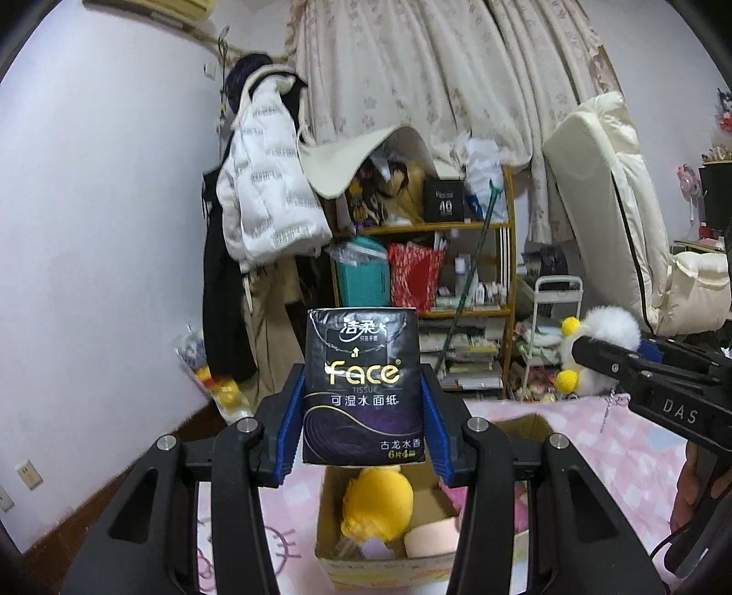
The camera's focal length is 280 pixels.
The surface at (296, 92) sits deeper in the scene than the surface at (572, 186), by 7.2 in.
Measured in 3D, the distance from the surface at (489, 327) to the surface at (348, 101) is 47.0 in.
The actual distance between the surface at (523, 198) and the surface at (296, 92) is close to 43.6 in.
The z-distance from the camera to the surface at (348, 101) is 43.0 in.
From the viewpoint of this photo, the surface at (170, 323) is 36.2 in away.
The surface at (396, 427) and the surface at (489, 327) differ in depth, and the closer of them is the surface at (396, 427).
